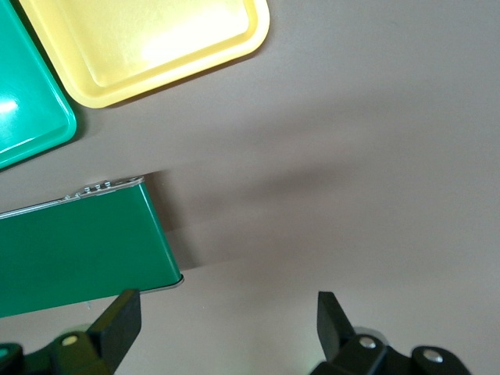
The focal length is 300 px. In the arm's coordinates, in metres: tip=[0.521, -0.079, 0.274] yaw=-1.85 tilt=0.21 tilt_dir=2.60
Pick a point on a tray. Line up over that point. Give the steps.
Tray: pixel (113, 50)
Going straight down, the gripper lands at: (253, 168)
Offset right in the picture: about -0.177 m
Offset up in the picture: about 0.156 m
Picture right, in the arm's axes = (cos(yaw), sin(yaw)) = (cos(-1.85), sin(-1.85)) = (-0.276, -0.961)
Picture up, in the arm's axes = (-sin(yaw), cos(yaw)) = (0.961, -0.276)
Move = offset right * picture right + offset up * picture up = -0.177 * (-0.276, -0.961) + 0.156 * (0.961, -0.276) = (0.199, 0.127) m
Target = tip + move = (0.521, -0.079) + (0.199, 0.127) = (0.720, 0.048) m
Length of the move = sqrt(0.199^2 + 0.127^2) = 0.236 m
Already lined up (within 0.02 m)? 0.236 >= 0.02, so no
